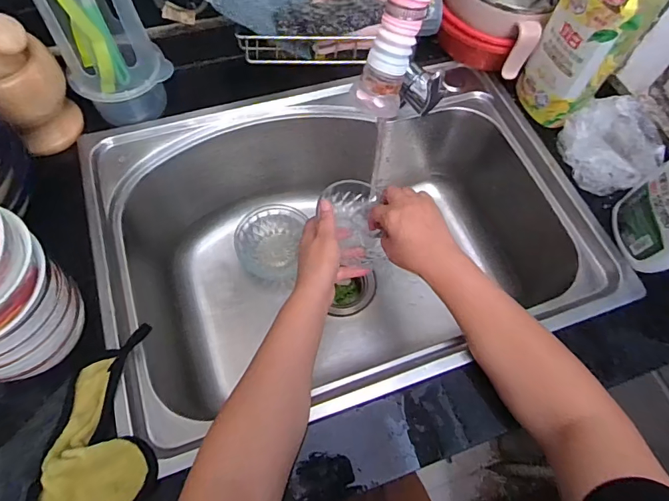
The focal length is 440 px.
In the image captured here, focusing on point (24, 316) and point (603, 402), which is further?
point (603, 402)

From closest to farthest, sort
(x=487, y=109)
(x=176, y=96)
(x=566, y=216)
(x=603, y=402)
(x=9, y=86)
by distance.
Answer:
(x=603, y=402), (x=9, y=86), (x=566, y=216), (x=487, y=109), (x=176, y=96)

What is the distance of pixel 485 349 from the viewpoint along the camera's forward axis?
1.404 feet

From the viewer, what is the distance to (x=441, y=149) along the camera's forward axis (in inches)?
27.52

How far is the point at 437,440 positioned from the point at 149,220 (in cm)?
43.6

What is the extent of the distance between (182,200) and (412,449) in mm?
443

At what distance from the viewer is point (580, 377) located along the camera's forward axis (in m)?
0.399

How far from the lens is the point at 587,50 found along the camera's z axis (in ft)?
1.666

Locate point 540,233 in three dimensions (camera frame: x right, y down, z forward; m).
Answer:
(0.282, -0.023, 0.598)

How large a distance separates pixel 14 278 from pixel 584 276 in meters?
0.569

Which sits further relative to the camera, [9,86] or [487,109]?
[487,109]

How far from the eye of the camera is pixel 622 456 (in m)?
0.351

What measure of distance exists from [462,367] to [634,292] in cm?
23.2

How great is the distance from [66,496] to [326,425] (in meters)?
0.229

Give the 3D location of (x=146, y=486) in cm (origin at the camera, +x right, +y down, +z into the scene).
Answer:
(-16.7, 21.1, 39.0)

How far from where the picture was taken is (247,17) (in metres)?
0.441

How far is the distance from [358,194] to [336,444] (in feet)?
1.023

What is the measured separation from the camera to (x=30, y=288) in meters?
0.341

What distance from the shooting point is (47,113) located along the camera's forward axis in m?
0.502

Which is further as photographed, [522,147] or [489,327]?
[522,147]

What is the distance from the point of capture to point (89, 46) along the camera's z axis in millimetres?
479

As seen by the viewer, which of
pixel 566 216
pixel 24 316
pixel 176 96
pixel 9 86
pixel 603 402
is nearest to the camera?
pixel 24 316

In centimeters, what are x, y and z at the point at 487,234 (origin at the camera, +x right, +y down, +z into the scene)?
(24.9, -2.7, 71.6)
